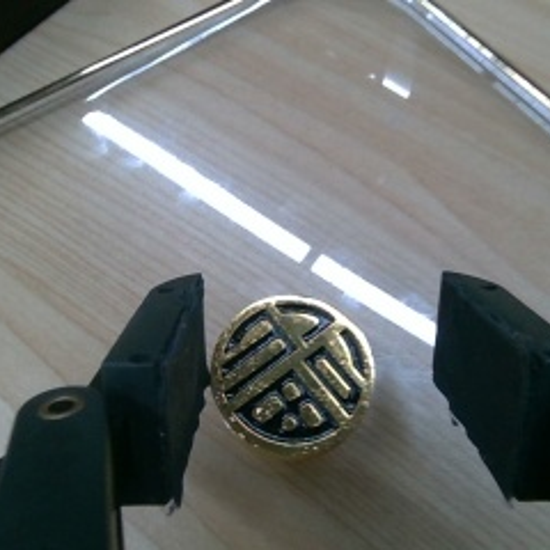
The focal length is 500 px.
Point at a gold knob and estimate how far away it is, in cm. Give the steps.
Pixel: (292, 374)
Endpoints: (241, 437), (338, 315)
Apparent size = sqrt((338 - 241)**2 + (437 - 315)**2) = 156 px
Actual size ~ 2.9 cm
Distance from the camera = focal length * actual size / apparent size = 500 * 2.9 / 156 = 9.3 cm
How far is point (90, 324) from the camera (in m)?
0.134
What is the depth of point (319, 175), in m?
0.155
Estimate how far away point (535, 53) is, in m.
0.179
